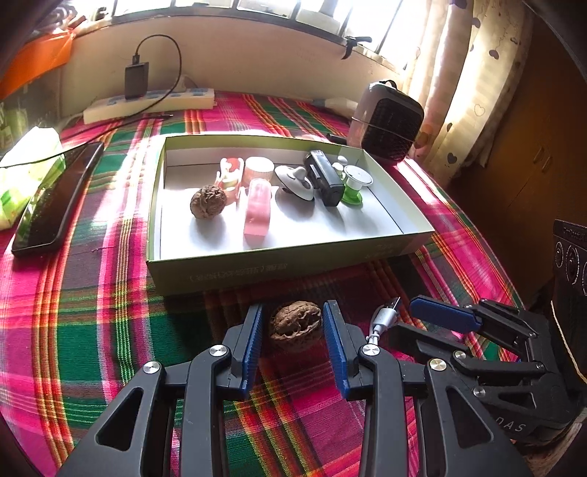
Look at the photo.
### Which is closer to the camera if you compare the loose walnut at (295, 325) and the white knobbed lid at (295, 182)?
the loose walnut

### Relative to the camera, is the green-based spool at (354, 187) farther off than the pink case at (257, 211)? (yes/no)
yes

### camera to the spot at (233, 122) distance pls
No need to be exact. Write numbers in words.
thirty centimetres

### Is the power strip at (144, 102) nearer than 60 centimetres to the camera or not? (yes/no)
yes

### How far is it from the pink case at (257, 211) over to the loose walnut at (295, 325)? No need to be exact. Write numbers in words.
eight centimetres

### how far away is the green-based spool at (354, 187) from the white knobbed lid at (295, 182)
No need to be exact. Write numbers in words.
seven centimetres

